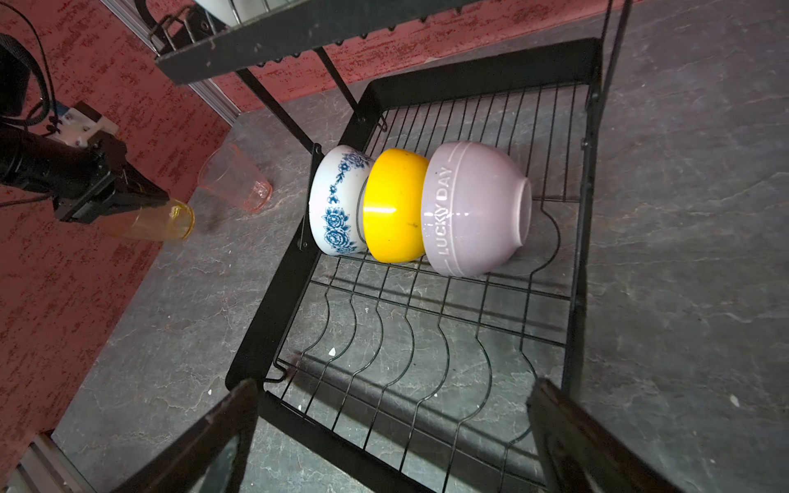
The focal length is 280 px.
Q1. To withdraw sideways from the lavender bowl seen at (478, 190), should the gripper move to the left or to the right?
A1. left

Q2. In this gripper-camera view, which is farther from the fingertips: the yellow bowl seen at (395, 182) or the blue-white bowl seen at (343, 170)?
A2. the blue-white bowl

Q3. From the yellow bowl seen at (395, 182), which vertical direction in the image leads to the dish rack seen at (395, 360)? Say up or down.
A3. down

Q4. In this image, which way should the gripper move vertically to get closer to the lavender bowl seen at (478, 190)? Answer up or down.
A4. up

